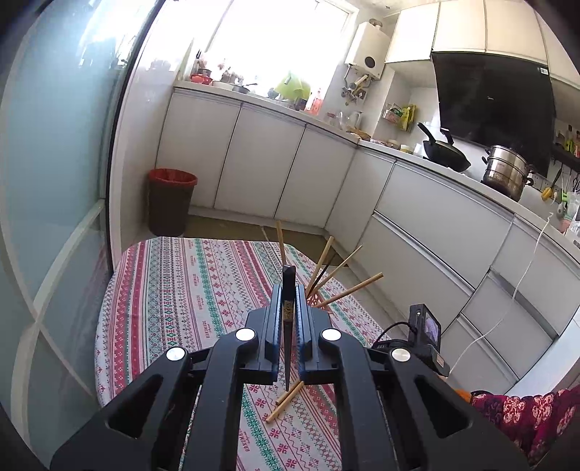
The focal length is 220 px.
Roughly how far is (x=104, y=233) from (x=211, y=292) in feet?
0.87

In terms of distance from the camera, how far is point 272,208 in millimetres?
1456

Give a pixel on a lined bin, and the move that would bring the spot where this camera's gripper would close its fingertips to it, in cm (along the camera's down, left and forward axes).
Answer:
[170, 201], offset (-20.0, 55.8, 80.2)

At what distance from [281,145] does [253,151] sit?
0.17 metres

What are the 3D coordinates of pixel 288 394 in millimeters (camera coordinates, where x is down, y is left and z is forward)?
(261, 2, 303)

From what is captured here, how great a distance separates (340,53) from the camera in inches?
57.73

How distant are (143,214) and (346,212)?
4.053 feet

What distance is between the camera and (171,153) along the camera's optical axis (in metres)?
1.06

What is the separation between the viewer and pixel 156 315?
348 millimetres

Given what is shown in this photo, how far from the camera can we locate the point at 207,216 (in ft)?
4.41

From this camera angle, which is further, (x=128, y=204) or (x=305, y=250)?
(x=305, y=250)

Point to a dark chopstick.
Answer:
(288, 290)

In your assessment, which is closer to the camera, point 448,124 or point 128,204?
point 128,204

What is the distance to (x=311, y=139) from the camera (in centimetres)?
129.0

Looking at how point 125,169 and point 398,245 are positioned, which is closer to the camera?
point 125,169

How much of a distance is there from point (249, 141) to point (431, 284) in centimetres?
119.6

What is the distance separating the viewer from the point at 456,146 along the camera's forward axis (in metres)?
1.18

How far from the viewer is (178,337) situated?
33.2 centimetres

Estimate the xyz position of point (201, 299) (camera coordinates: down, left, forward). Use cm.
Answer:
(13.3, 18.9, 43.6)
